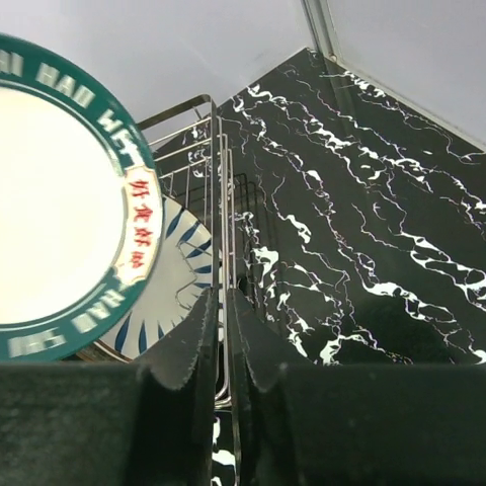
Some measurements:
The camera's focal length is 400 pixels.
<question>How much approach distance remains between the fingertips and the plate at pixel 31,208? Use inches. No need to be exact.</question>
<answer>4 inches</answer>
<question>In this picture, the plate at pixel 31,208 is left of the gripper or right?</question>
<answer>Left</answer>
